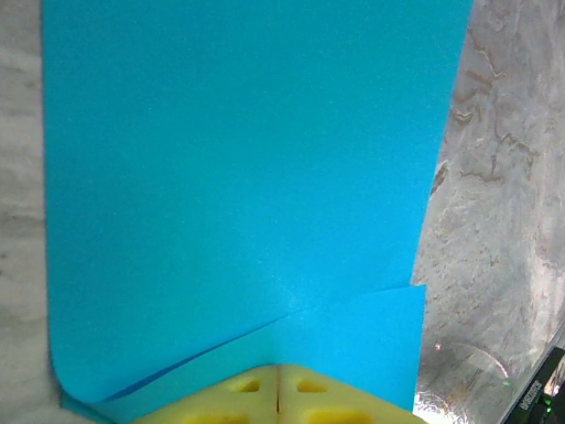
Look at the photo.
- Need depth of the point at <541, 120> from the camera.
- 7.8 inches
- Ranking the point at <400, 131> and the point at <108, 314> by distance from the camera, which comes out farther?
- The point at <400, 131>
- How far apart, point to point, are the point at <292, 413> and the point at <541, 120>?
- 7.5 inches
